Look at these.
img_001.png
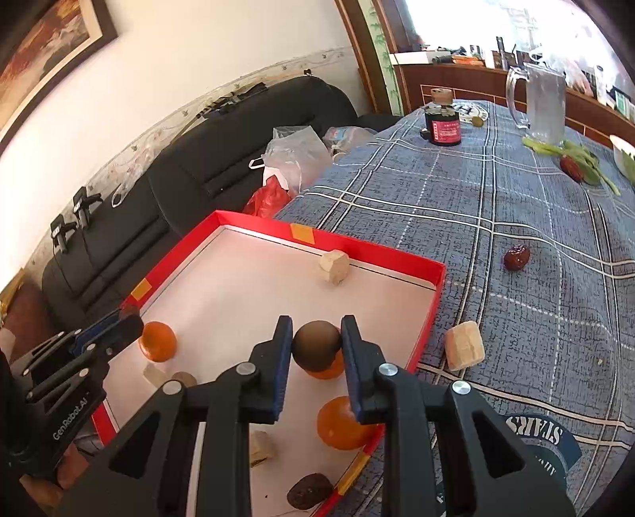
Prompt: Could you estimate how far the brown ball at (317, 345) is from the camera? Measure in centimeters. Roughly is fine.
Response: 11 cm.

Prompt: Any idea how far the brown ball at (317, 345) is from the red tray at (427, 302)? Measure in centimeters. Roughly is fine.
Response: 9 cm.

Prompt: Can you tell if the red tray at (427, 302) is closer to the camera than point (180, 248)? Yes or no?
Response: Yes.

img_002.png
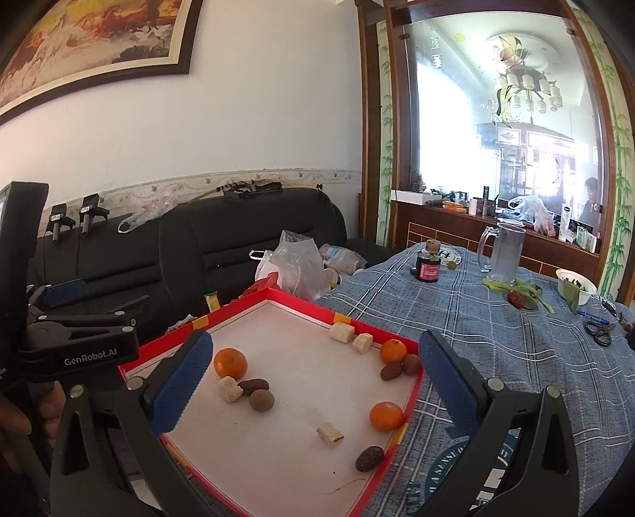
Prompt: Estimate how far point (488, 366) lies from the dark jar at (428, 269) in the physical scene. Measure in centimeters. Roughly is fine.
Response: 28 cm.

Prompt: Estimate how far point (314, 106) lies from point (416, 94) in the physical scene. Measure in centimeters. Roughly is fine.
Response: 68 cm.

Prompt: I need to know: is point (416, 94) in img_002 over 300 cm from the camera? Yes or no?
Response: No.

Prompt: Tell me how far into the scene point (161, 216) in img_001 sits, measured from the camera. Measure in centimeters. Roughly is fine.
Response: 82 cm.

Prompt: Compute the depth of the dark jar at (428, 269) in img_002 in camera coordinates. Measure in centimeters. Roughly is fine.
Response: 50 cm.

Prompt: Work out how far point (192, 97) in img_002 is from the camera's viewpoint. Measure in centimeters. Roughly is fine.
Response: 94 cm.

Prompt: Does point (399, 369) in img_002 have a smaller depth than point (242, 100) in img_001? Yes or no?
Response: Yes.

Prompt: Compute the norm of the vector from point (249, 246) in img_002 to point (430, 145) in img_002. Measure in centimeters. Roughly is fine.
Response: 123 cm.

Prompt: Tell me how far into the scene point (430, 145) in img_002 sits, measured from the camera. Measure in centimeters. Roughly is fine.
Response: 127 cm.

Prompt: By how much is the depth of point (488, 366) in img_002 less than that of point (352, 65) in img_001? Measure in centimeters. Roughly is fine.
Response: 95 cm.

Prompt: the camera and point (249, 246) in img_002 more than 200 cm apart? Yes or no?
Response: No.

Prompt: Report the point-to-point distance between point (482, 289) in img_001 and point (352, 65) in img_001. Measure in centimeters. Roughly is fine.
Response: 168 cm.

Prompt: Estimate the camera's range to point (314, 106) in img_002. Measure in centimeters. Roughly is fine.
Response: 139 cm.

